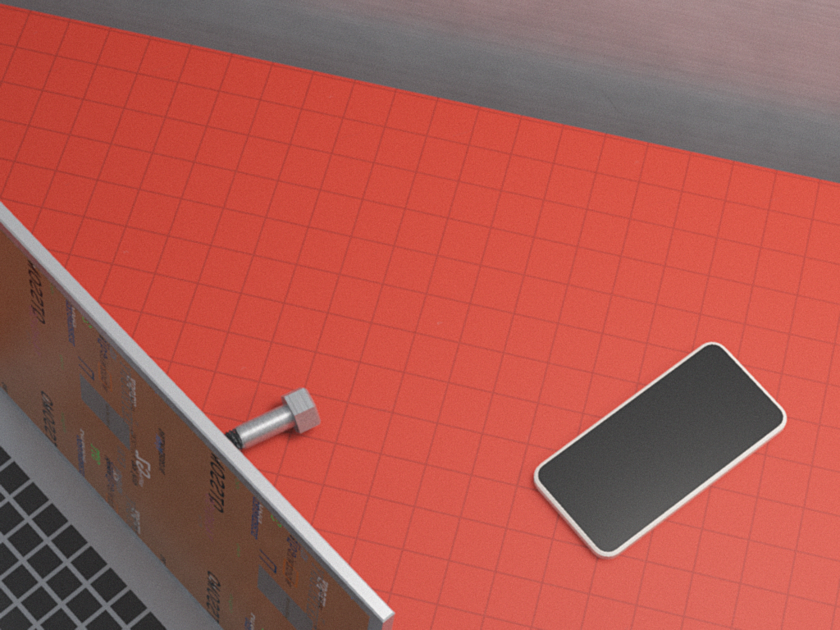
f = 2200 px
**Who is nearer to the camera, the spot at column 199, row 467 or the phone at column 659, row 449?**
spot at column 199, row 467

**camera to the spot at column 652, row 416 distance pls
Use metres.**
1.38

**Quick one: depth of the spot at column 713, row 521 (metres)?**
1.36

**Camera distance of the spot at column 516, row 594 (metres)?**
1.33

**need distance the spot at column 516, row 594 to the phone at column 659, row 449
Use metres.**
0.13

